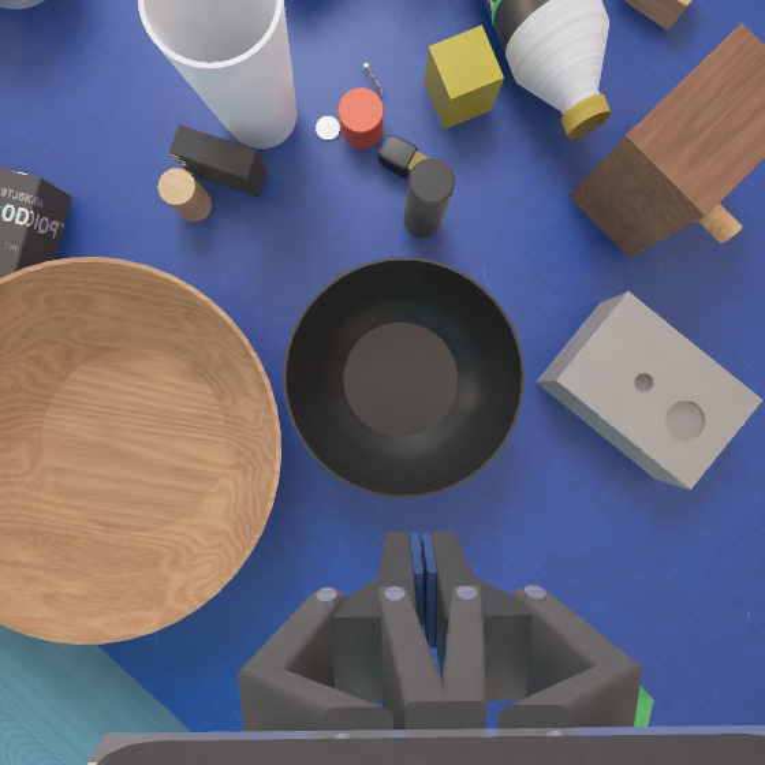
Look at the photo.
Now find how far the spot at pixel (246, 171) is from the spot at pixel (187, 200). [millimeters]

46

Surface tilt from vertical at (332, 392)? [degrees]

49

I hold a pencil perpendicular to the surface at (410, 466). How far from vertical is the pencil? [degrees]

52

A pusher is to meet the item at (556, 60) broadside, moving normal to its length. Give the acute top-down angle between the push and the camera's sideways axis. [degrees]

21

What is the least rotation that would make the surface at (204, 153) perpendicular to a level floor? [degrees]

90

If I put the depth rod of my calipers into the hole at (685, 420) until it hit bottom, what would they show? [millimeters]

4

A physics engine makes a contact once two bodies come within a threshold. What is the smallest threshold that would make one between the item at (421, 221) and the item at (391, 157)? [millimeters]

12

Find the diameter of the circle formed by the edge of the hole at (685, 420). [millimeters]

27

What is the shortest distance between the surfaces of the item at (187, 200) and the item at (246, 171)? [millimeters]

8

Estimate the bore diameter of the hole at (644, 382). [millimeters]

13

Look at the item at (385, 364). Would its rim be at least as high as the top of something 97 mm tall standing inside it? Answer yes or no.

No.

